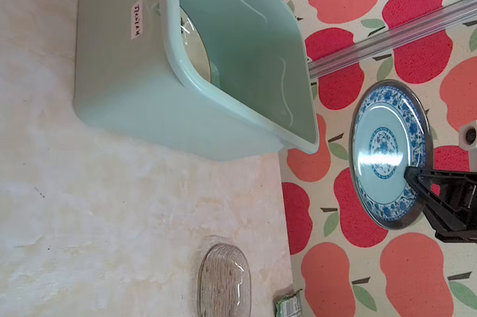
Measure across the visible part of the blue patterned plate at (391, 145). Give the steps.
Actual span ≈ 15.2 cm
Edges: (391, 80), (391, 228)
Apparent span = 228 - 80 = 148 px
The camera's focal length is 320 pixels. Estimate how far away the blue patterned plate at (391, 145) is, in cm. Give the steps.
Distance from the camera = focal length × actual span / apparent span = 320 × 15.2 / 148 = 32.9 cm
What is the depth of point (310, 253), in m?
0.837
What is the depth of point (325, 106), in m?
0.882
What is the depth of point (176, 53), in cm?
26.9
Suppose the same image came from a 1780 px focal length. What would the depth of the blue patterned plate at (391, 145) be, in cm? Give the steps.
Distance from the camera = focal length × actual span / apparent span = 1780 × 15.2 / 148 = 182.8 cm
